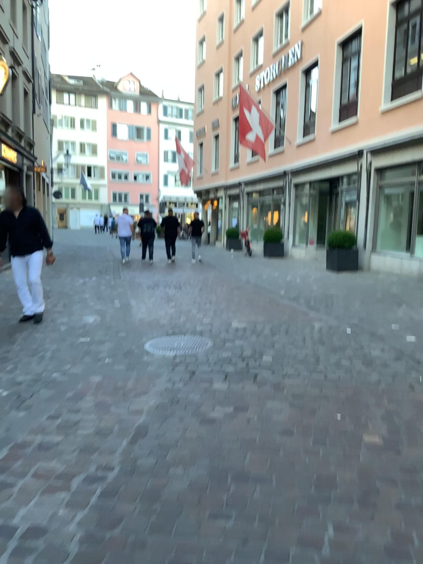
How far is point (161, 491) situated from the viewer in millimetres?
2176

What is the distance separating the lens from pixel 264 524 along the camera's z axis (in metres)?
1.95

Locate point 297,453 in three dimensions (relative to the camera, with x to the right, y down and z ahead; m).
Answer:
(0.47, 0.97, 2.57)

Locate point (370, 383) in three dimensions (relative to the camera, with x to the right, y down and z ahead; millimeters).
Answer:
(1303, 878, 3836)

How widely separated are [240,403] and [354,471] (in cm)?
105

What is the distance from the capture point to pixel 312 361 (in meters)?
4.45

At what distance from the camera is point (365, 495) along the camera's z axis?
2188 millimetres

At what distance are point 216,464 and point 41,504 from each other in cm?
85

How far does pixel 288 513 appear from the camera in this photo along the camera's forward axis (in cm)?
203

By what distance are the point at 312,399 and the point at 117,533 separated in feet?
6.34

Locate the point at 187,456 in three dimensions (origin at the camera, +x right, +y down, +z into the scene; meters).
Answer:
(-0.13, 0.97, 2.52)

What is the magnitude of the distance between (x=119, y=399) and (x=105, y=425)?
17.9 inches

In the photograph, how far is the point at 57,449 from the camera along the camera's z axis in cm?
259

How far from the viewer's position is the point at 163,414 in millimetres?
3088

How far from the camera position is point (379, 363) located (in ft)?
14.5

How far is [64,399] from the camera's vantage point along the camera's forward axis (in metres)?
3.35
